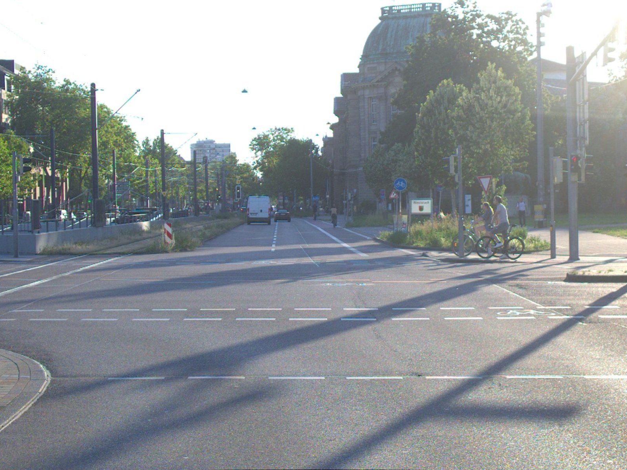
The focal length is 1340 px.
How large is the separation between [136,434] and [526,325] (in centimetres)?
921

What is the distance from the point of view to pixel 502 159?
55.9 m

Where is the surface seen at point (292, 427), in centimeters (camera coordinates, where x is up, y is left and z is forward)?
(-134, 15, 938)

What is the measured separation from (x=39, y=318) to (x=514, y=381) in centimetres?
873

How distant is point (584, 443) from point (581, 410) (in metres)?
1.40

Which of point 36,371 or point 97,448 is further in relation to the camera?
point 36,371

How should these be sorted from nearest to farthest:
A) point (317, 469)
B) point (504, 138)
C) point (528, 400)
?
1. point (317, 469)
2. point (528, 400)
3. point (504, 138)

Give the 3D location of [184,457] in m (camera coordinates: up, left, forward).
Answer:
(-1.35, 0.79, 8.23)

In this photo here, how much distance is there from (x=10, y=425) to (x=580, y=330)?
9.00 meters

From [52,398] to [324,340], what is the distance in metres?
5.10

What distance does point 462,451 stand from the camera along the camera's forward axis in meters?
8.50

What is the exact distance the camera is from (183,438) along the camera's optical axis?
29.2 feet

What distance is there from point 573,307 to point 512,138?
36.2 metres

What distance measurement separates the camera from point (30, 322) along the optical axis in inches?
702

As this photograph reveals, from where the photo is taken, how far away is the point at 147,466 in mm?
7999

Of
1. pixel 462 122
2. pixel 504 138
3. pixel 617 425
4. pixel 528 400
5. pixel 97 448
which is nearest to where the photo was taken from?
pixel 97 448

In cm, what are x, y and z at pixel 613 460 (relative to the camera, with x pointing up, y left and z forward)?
(-137, -184, 825)

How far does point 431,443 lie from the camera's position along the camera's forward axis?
8.80 meters

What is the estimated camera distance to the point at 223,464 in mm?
7908

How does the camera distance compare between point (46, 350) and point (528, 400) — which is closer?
point (528, 400)

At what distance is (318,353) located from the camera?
14.1 meters

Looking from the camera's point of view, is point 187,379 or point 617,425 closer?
point 617,425

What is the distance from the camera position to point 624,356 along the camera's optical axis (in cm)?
1377
